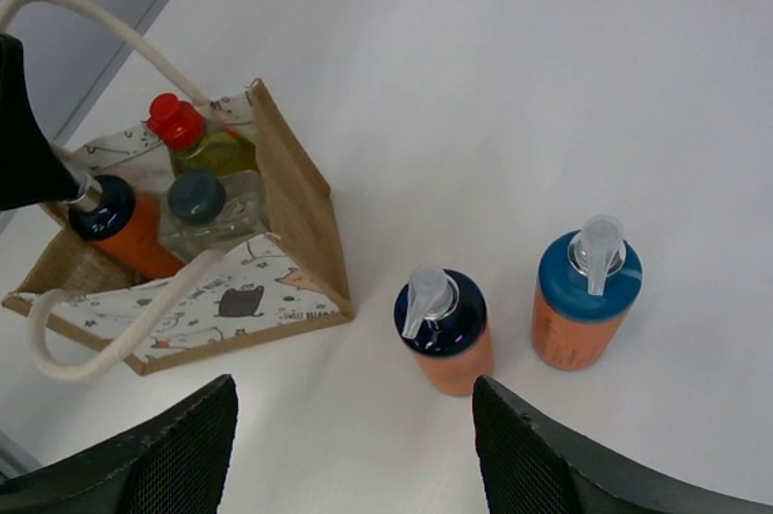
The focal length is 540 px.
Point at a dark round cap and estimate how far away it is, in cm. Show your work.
Pixel: (198, 196)
Opposite edges: (176, 217), (216, 178)
Size in the image = √((216 - 176)² + (217 - 178)²) = 56 px
Actual size ≈ 3.5 cm
Depth = focal length × actual size / size in the image = 540 × 3.5 / 56 = 33.8 cm
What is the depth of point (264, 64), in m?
0.610
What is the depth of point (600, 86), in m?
0.492
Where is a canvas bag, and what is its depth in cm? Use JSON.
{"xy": [279, 286], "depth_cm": 42.2}
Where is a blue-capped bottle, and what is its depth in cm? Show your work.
Pixel: (581, 313)
Opposite edges: (539, 266), (624, 316)
Size in the image = √((624 - 539)² + (316 - 266)²) = 99 px
Actual size ≈ 5.4 cm
Depth = focal length × actual size / size in the image = 540 × 5.4 / 99 = 29.5 cm
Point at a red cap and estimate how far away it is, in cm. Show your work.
Pixel: (177, 123)
Opposite edges: (159, 138), (190, 105)
Size in the image = √((190 - 159)² + (138 - 105)²) = 45 px
Actual size ≈ 2.9 cm
Depth = focal length × actual size / size in the image = 540 × 2.9 / 45 = 34.8 cm
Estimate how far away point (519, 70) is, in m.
0.521
